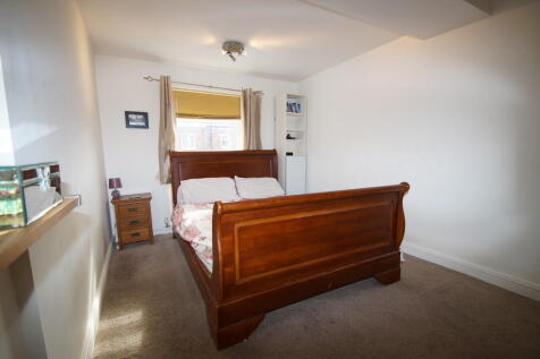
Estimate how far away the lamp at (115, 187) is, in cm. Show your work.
Edge pixels: (114, 177), (116, 198)
Real size ≈ 26.6 cm
Size in pixels = √((116 - 114)² + (198 - 177)²) = 21 px
Focal length ≈ 220 px
Distance from the camera = focal length × real size / size in pixels = 220 × 26.6 / 21 = 278.7 cm
